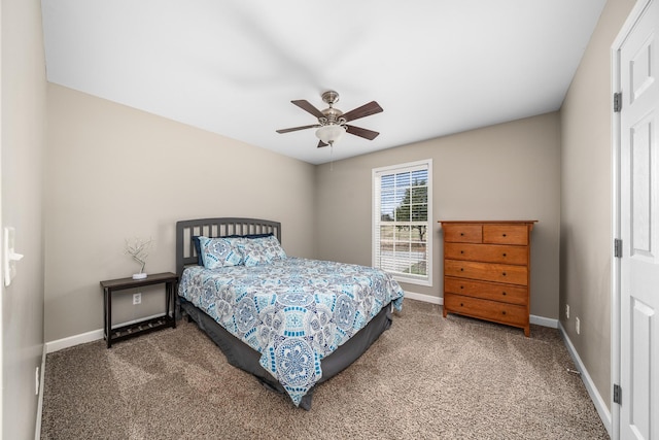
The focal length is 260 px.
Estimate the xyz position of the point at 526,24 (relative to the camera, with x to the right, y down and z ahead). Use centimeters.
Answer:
(131, -130, 172)

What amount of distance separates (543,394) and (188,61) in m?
3.69

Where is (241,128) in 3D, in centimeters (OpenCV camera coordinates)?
(-119, -124, 348)

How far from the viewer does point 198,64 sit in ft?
7.02

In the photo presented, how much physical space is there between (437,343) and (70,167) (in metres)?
4.00

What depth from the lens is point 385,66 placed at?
2.15 meters

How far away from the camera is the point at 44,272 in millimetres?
2322

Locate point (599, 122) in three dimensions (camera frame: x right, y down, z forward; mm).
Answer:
(1793, -649, 1708)

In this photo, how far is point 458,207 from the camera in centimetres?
361

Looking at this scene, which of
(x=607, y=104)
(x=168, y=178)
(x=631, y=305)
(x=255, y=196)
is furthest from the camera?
(x=255, y=196)

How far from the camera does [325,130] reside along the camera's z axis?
7.59 ft

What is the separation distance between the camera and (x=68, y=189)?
8.12 feet

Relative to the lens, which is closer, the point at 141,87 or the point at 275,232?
the point at 141,87

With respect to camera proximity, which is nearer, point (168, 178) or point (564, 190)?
point (564, 190)

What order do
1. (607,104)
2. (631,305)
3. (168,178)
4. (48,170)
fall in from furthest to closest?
(168,178), (48,170), (607,104), (631,305)

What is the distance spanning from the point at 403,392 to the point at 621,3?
268 centimetres

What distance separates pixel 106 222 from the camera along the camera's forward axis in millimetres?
2693

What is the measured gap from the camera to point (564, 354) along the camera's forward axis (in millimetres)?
2359

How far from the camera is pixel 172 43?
1900 mm

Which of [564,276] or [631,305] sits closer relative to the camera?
[631,305]

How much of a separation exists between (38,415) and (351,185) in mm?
4266

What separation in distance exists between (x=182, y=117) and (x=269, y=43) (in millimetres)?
1864

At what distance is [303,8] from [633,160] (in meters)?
2.00
